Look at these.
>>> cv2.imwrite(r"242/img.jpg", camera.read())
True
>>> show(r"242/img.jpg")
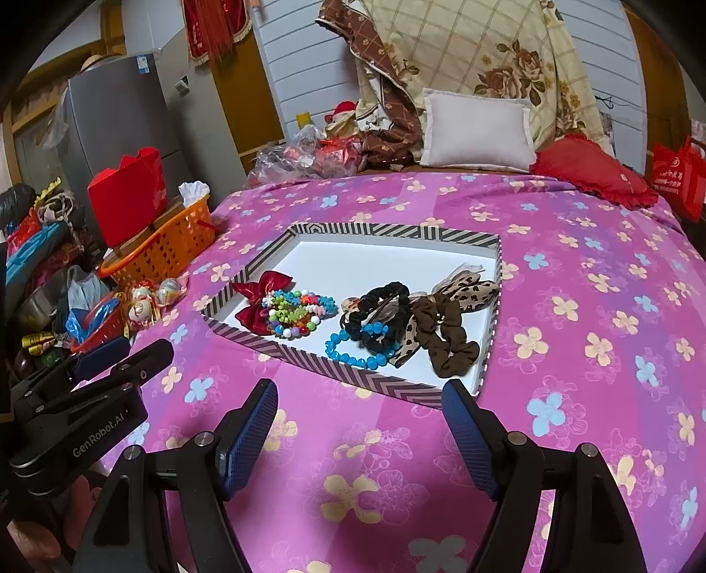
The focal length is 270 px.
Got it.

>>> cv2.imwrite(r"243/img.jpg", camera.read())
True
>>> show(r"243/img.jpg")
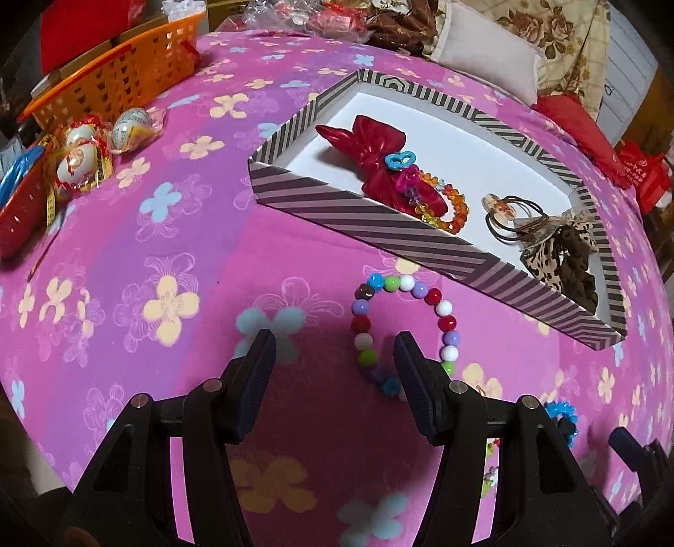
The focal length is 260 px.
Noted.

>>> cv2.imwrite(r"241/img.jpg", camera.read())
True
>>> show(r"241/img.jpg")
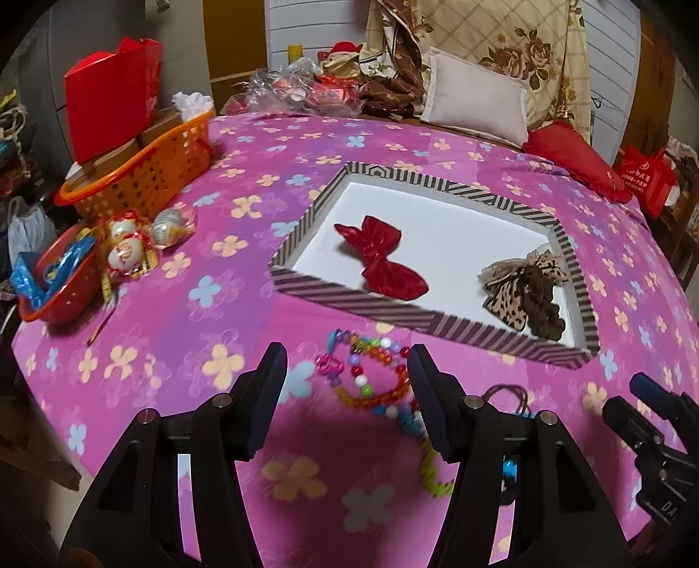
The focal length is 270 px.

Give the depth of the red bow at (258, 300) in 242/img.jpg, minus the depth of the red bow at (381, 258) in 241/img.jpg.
7.2 cm
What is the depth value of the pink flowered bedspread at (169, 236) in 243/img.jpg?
14.9 cm
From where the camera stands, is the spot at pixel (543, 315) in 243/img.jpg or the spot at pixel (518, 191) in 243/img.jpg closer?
the spot at pixel (543, 315) in 243/img.jpg
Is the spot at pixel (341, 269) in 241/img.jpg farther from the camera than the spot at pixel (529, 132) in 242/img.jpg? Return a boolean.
false
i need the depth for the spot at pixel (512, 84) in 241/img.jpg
68.2 cm
